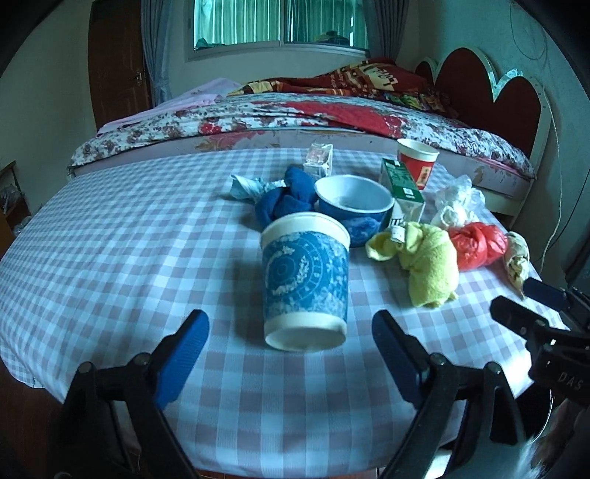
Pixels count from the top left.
Q: What's the depth of point [173, 126] in this frame? A rough figure will do. Use a full sentence.
A: The depth of point [173, 126] is 483 mm.
Q: I want to know how far the blue patterned paper cup is from the camera. A rough figure will do. Use a full sentence.
A: In this image, the depth of the blue patterned paper cup is roughly 130 mm.
Q: How much distance separates the camera from point [266, 207]? A rough figure will do. Use a full sentence.
A: Judging by eye, point [266, 207] is 233 mm from the camera.
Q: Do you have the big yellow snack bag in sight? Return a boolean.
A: False
Q: What's the additional depth of the bed at pixel [332, 114] compared with point [284, 275]? A rough figure will do. Use a full sentence.
A: With point [284, 275] set to zero depth, the bed at pixel [332, 114] sits at 357 mm.
